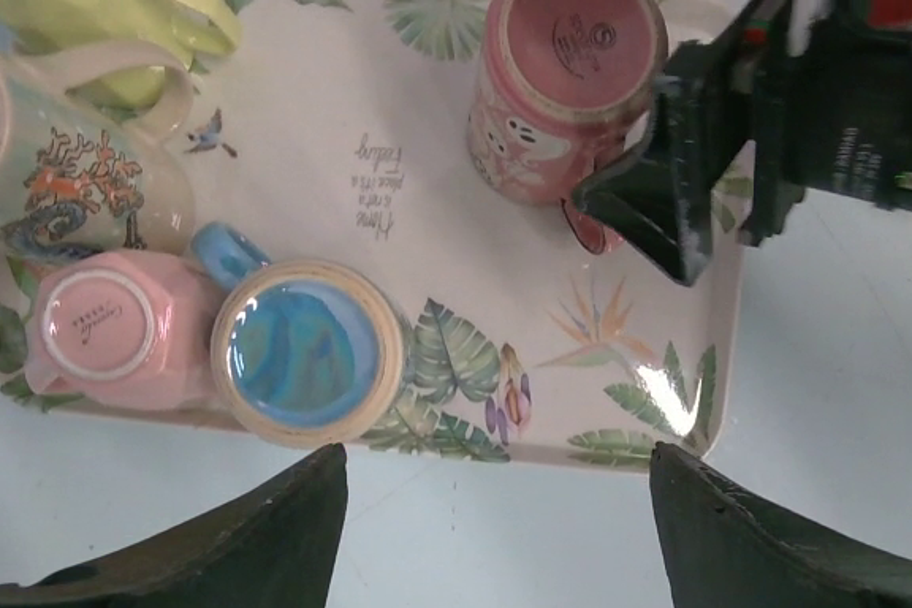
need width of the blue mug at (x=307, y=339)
0.08 meters
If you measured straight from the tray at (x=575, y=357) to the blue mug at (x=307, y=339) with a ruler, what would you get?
0.18 meters
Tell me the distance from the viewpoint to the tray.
0.40 meters
